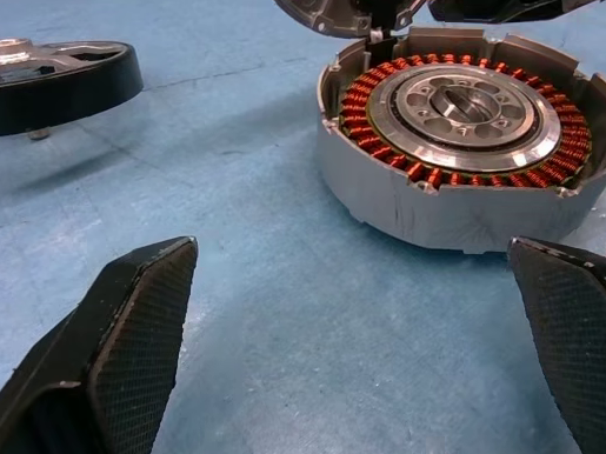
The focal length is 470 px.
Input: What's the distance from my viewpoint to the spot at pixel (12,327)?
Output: Approx. 12.6 cm.
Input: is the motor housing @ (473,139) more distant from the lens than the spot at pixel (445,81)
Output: No.
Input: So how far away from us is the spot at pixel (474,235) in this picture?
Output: Approx. 12.3 cm.
